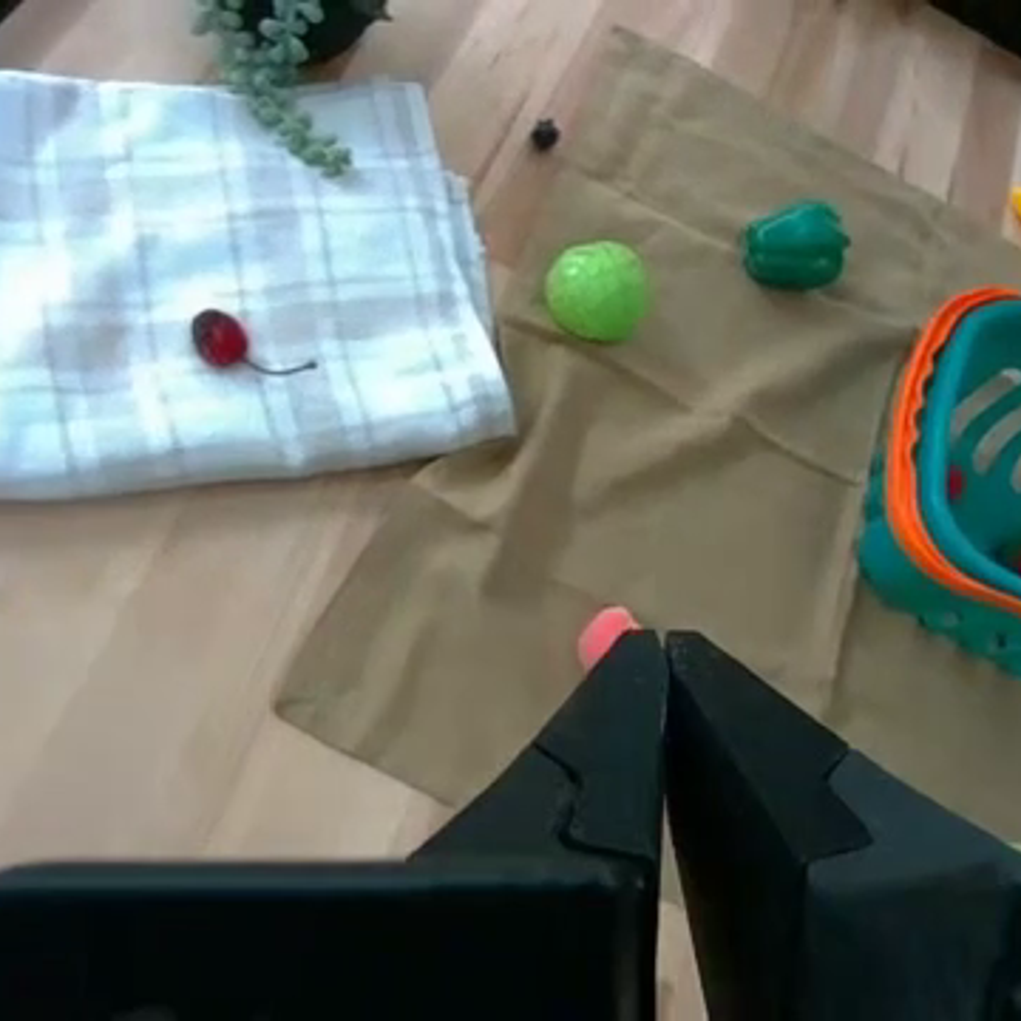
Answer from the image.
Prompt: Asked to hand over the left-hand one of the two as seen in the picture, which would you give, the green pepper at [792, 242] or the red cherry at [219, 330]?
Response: the red cherry

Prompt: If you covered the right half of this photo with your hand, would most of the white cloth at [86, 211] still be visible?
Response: yes

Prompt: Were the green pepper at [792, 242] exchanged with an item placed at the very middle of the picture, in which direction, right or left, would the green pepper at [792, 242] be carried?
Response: left

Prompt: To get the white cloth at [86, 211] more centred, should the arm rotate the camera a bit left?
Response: yes

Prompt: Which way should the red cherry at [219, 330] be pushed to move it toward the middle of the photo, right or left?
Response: right

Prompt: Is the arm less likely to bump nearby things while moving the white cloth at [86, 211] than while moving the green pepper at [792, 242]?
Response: no

